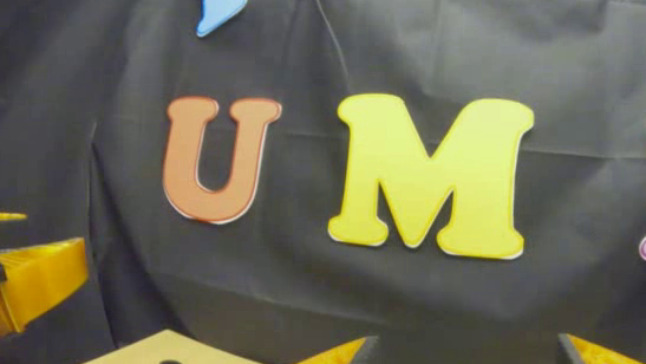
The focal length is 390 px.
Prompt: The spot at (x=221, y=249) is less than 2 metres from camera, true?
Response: Yes

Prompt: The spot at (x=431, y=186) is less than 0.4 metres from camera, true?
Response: No

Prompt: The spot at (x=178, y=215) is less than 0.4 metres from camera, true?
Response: No

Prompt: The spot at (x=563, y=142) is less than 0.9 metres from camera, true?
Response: Yes

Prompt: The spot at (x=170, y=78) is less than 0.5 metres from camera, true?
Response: No

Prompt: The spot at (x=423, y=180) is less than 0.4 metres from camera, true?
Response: No

